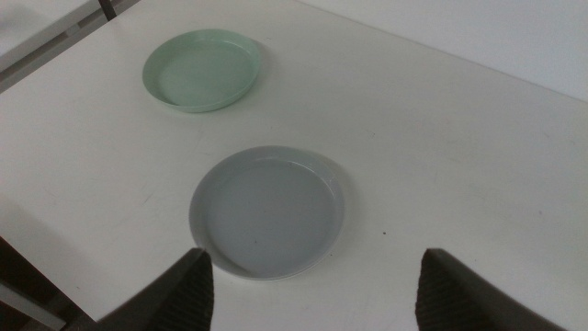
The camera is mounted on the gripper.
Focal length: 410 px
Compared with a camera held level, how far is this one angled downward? 53°
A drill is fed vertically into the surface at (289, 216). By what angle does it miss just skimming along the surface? 89°
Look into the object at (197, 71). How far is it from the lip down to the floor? 16 millimetres
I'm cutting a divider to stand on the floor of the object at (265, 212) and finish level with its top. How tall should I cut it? 14 millimetres
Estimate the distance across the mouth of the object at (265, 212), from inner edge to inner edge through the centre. 168 millimetres
